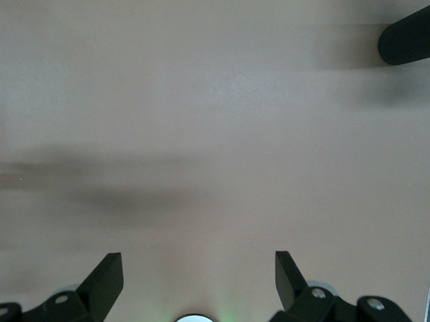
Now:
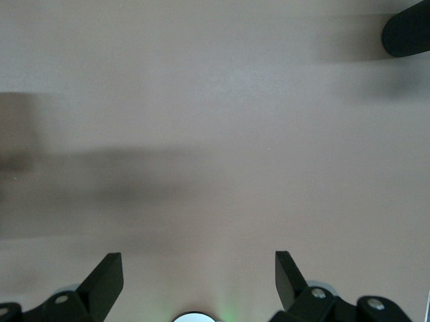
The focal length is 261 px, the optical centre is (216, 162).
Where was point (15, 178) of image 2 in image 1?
[20, 179]
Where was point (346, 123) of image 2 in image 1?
[344, 128]
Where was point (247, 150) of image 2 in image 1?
[248, 153]
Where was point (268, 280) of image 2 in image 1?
[268, 282]
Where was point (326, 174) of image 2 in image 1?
[325, 177]
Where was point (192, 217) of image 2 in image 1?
[193, 218]
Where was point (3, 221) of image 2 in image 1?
[7, 221]
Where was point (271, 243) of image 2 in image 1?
[272, 245]
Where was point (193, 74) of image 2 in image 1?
[197, 79]
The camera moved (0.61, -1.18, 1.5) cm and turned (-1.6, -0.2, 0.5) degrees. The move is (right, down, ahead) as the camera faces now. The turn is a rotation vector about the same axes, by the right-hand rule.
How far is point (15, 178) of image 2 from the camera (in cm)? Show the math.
Match in image 1: (20, 179)
Lens distortion: small
With the camera's turn undone = (20, 179) rotated by (1.6, 0.2, -0.5) degrees = (22, 173)
Parallax in x = 22 - 15 = 7 px, too small to triangulate
Depth by eye: about 63.2 cm
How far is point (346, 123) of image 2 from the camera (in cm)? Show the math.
Match in image 1: (344, 128)
Lens distortion: small
With the camera's turn undone = (344, 128) rotated by (1.6, 0.2, -0.5) degrees = (345, 119)
Parallax in y = 119 - 123 = -4 px, too small to triangulate
Depth by eye: about 63.4 cm
